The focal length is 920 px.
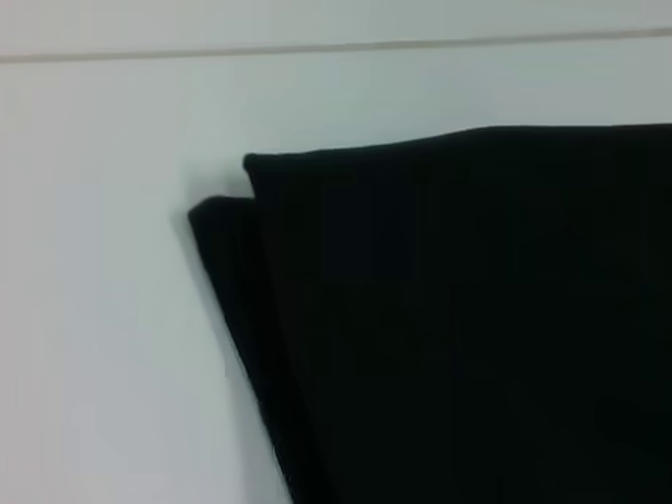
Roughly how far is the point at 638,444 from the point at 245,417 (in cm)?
11.8

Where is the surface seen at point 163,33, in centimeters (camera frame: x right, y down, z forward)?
(-6.3, -8.0, 33.8)

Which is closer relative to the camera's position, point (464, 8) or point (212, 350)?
point (212, 350)

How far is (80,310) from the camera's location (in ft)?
0.859

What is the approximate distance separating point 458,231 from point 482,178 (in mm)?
27

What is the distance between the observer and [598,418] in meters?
0.281

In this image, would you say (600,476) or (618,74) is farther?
(618,74)

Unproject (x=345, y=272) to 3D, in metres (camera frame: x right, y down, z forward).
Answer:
(0.003, 0.006, 0.280)

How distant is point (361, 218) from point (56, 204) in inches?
3.74

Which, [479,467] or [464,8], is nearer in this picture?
[479,467]

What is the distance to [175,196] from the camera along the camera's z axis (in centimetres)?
29.6

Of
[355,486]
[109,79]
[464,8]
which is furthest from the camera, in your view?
[464,8]

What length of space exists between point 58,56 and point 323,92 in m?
0.095

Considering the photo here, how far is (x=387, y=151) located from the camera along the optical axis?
1.042 feet

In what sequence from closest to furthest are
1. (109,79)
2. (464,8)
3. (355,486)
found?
1. (355,486)
2. (109,79)
3. (464,8)

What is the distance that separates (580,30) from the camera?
41.4 cm

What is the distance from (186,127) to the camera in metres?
0.315

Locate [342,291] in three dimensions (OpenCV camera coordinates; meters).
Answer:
(0.002, 0.012, 0.275)

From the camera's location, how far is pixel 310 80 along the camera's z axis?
13.62 inches

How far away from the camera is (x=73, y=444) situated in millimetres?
238

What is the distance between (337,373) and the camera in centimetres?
26.1

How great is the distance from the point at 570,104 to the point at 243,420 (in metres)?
0.205

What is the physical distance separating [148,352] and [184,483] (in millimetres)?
40
